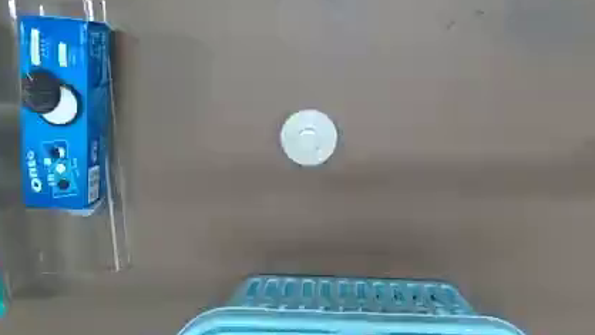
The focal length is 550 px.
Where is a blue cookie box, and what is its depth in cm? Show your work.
Location: (64, 156)
Edge pixels: (64, 17), (64, 208)
Size in pixels = 208 - 17 = 191 px
Physical size ≈ 17.4 cm
Depth = focal length · physical size / size in pixels = 550 · 17.4 / 191 = 50.1 cm
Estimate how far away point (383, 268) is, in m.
0.628
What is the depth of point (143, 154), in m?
0.594
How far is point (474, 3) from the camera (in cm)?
57.1
